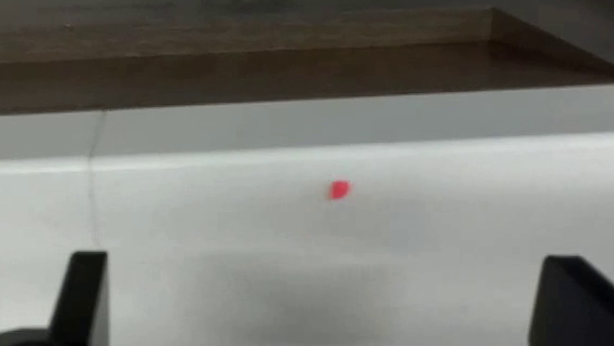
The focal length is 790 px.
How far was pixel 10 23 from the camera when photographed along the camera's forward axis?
41.1 centimetres

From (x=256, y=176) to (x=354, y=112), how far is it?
0.113 ft

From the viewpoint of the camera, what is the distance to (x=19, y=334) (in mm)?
177

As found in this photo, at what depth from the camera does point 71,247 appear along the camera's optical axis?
0.603ft

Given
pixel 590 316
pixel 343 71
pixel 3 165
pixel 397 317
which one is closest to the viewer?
pixel 590 316

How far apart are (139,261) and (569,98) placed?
11.7 centimetres

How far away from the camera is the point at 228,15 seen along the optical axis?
1.406ft

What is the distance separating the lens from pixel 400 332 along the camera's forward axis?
0.21m

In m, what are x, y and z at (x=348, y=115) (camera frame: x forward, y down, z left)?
(0.203, -0.014, -0.010)

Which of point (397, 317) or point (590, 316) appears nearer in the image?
point (590, 316)

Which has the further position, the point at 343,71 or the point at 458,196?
the point at 343,71

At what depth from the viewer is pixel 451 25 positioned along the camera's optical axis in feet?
1.44

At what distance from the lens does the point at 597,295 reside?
0.488 feet

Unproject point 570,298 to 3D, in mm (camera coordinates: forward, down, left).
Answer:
(156, 24, -48)

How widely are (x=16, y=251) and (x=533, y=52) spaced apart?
0.28m

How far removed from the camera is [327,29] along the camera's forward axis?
1.400 feet

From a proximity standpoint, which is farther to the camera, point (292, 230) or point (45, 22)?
point (45, 22)

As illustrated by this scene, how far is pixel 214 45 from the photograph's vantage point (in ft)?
1.37

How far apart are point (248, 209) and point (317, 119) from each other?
0.098ft

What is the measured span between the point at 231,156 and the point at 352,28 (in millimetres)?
260

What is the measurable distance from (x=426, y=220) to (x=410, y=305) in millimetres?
23

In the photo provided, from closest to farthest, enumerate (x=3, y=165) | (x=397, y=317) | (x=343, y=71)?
1. (x=3, y=165)
2. (x=397, y=317)
3. (x=343, y=71)

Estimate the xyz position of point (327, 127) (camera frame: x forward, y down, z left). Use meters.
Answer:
(0.196, -0.011, -0.004)
